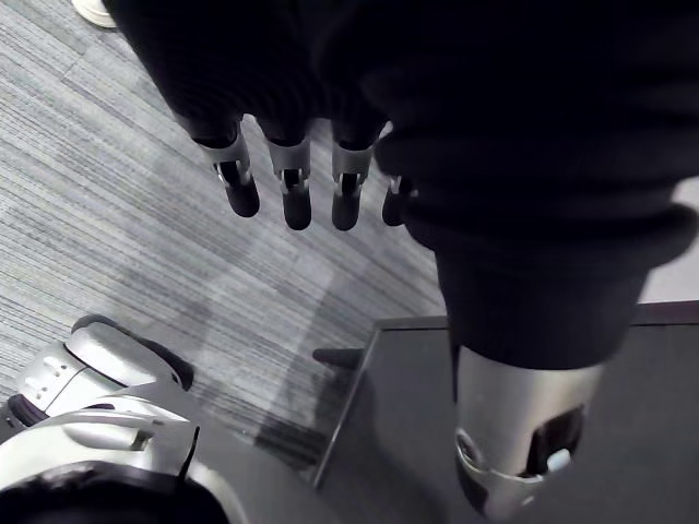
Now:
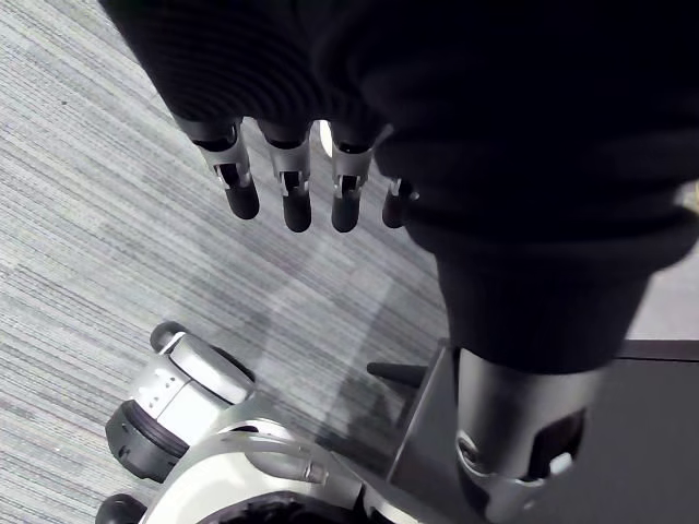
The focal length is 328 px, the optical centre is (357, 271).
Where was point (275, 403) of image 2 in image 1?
[217, 395]
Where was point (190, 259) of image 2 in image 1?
[115, 246]
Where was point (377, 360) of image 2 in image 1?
[323, 347]
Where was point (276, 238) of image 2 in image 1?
[213, 224]
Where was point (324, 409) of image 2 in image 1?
[270, 398]
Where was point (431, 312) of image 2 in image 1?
[376, 298]
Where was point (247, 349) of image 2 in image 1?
[184, 341]
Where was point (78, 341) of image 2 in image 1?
out of view
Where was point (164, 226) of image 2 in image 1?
[83, 211]
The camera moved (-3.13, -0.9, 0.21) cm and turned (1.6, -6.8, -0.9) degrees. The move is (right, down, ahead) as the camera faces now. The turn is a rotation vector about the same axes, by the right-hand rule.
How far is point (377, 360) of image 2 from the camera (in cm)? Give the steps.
In image 1: (323, 347)
Lens distortion: small
Corrected for the turn = (323, 347) rotated by (-1.6, 6.8, 0.9) degrees = (361, 356)
Shift in x = 361 - 377 = -16 px
Pixels from centre = 361 - 357 = 4 px
Depth = (focal length × move right - pixels from centre × move ahead) / shift = (328 × (-3.13) - 4 × 0.21) / (-16) = (-1026.64 - 0.84) / (-16) = -1027.48 / (-16) = 64.2 cm
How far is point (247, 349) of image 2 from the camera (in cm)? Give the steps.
In image 1: (184, 341)
Lens distortion: small
Corrected for the turn = (184, 341) rotated by (-1.6, 6.8, 0.9) degrees = (229, 344)
Shift in x = 229 - 247 = -18 px
Pixels from centre = 229 - 357 = -128 px
Depth = (focal length × move right - pixels from centre × move ahead) / shift = (328 × (-3.13) - (-128) × 0.21) / (-18) = (-1026.64 - (-26.88)) / (-18) = -999.76 / (-18) = 55.5 cm
